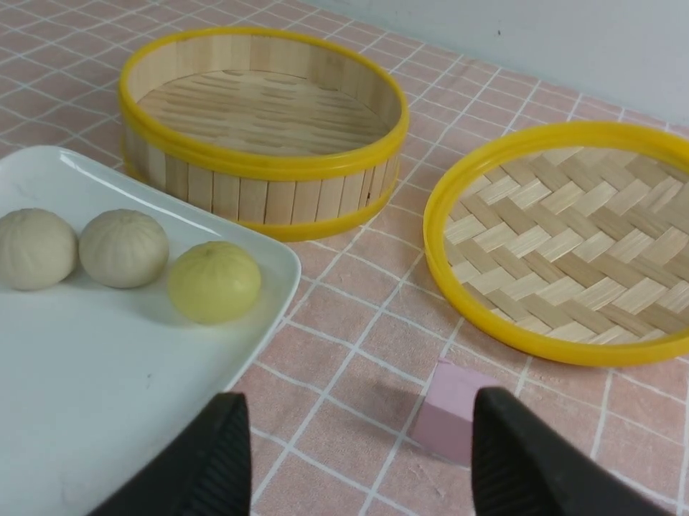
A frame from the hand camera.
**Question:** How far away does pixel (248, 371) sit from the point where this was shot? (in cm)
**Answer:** 37 centimeters.

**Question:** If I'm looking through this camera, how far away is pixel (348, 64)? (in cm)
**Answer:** 59 centimeters.

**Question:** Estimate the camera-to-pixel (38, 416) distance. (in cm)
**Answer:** 33 centimeters.

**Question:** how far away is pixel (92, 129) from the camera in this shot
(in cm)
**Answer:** 55 centimeters.

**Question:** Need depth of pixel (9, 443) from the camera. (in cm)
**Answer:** 31 centimeters.

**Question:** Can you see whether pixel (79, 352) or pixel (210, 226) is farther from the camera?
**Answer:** Pixel (210, 226).

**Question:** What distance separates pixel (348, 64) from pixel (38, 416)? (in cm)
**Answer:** 40 centimeters.

